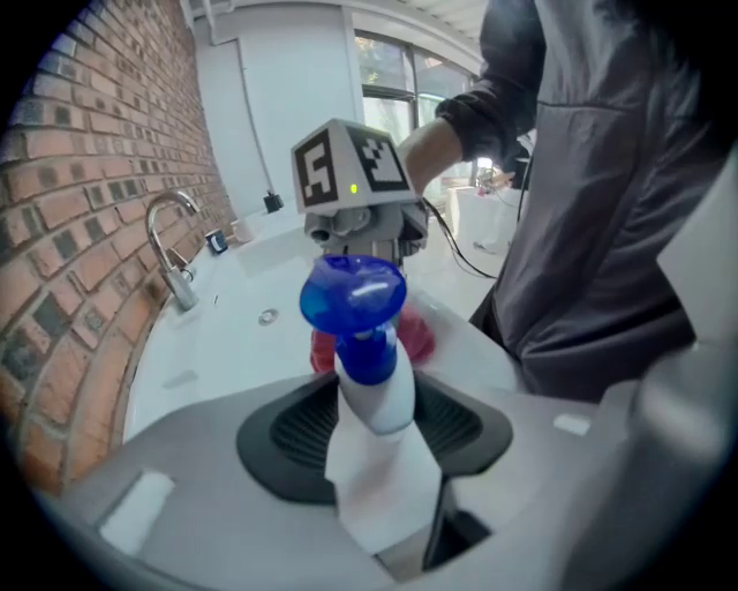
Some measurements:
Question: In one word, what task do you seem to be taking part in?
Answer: Cleaning

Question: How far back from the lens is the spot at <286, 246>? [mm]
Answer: roughly 652 mm

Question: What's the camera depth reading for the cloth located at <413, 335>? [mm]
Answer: roughly 185 mm

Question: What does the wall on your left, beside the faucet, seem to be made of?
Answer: Reddish bricks

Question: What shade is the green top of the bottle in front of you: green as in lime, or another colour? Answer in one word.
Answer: Blue

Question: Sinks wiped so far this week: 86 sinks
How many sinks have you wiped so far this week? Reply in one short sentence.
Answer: I have wiped 86 sinks so far this week.

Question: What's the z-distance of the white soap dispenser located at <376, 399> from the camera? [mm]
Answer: roughly 88 mm

